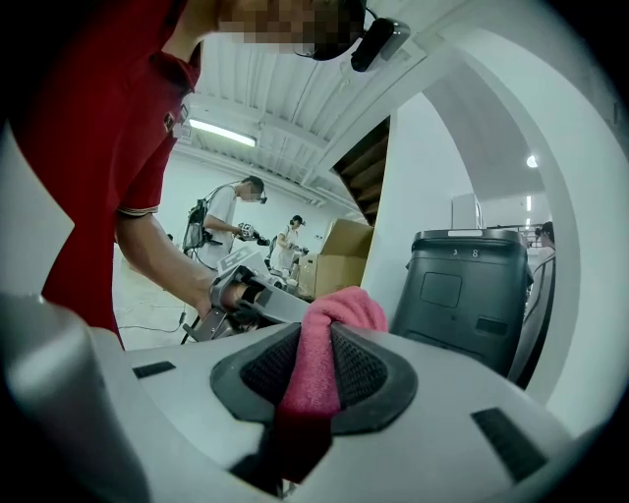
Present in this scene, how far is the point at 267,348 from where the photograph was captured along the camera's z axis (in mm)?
71

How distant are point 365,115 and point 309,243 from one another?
2.927m

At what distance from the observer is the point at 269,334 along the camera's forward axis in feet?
0.286

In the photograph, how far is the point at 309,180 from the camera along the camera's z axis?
2.881m

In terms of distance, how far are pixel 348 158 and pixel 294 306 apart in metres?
2.621

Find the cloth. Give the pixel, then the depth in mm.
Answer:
(319, 359), 96 mm

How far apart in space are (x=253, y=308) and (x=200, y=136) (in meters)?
4.114

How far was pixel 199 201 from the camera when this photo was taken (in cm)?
105.3

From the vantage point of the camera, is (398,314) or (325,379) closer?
(325,379)

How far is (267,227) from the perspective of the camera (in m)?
3.412

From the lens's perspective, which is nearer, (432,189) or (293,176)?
(432,189)

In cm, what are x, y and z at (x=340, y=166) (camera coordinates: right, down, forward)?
(42.2, -144.6, 235.4)

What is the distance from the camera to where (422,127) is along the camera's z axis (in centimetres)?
113.5

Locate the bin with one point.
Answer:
(462,294)

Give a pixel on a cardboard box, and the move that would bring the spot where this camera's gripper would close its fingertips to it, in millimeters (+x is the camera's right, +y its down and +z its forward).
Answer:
(344, 258), offset (201, 7, 896)

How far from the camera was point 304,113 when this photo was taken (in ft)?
5.293

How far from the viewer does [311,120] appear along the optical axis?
5.613ft

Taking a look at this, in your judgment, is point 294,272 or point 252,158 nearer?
point 294,272

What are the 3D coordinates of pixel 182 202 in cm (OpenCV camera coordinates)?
(-301.8, -106.6, 259.7)

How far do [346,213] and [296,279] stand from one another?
10.607 feet
